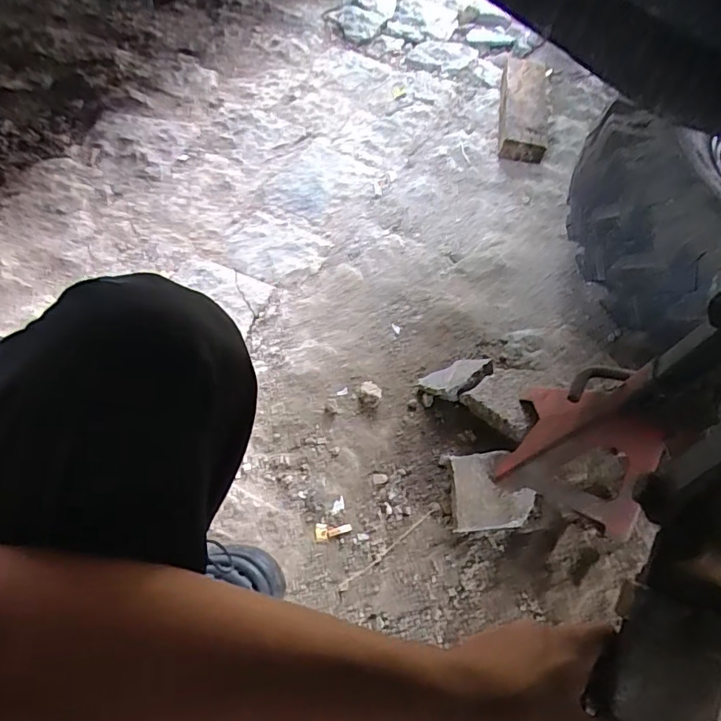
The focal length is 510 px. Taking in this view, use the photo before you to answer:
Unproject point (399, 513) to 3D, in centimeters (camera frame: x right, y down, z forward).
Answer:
(5.2, 20.5, 68.3)

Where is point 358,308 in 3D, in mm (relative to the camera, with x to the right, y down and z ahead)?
(-3, -91, 887)

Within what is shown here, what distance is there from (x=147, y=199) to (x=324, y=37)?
0.68m

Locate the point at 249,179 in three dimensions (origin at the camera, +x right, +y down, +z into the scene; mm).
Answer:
(-225, -364, 1027)

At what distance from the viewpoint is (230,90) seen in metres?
1.16

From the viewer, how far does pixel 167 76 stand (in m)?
1.16

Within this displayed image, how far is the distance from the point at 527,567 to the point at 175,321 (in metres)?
0.54

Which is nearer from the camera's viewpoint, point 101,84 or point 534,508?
point 534,508

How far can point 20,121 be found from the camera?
3.435 ft

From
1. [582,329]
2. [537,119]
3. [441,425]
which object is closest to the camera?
[441,425]

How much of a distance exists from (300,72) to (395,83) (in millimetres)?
226

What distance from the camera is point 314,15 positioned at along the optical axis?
1220mm

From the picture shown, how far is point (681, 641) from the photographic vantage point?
322 mm

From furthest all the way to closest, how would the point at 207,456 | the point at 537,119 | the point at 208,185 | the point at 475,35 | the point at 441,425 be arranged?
1. the point at 475,35
2. the point at 537,119
3. the point at 208,185
4. the point at 441,425
5. the point at 207,456

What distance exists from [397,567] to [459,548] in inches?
3.28

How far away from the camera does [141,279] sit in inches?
11.74

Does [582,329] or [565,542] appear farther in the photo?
[582,329]

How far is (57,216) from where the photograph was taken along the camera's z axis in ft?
3.04

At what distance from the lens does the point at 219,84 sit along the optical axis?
1.18 m

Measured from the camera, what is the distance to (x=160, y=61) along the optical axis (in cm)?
115.9

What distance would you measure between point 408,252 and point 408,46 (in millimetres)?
684

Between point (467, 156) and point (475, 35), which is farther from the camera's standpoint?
point (475, 35)

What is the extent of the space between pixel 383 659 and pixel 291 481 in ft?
1.47
